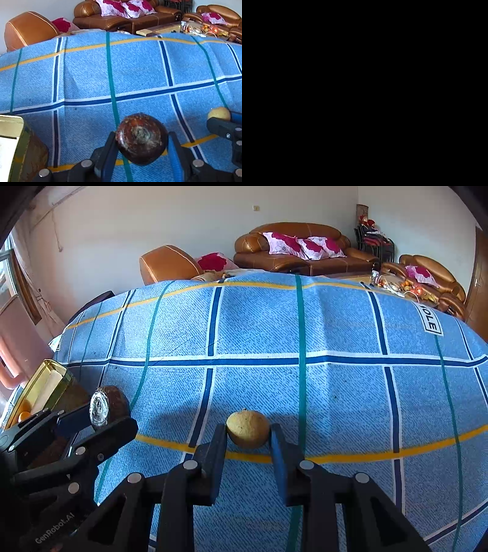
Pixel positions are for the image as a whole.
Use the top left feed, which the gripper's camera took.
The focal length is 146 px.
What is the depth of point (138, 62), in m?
0.192
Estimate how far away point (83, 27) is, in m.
1.812
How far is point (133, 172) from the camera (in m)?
0.128
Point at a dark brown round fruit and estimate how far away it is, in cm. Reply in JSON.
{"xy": [142, 142], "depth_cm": 10.2}
